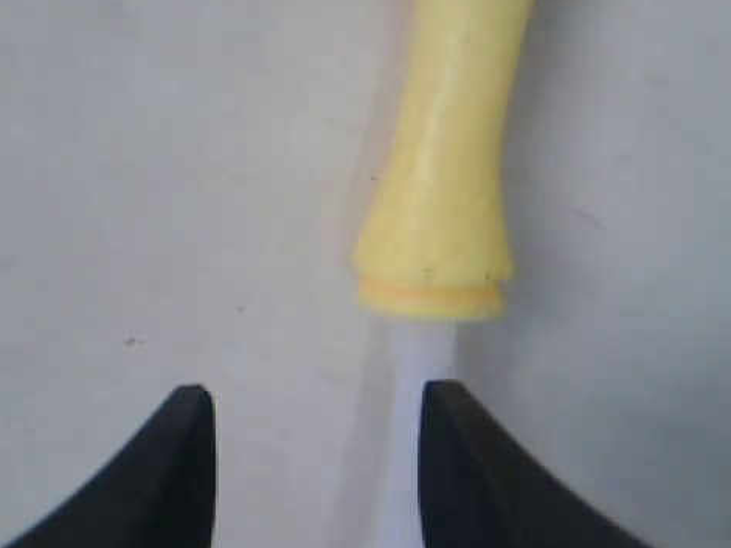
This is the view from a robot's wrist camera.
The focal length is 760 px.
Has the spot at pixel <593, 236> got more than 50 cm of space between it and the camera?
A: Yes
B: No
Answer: B
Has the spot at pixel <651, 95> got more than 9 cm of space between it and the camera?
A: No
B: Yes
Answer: B
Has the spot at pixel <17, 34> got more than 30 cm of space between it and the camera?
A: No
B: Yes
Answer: A
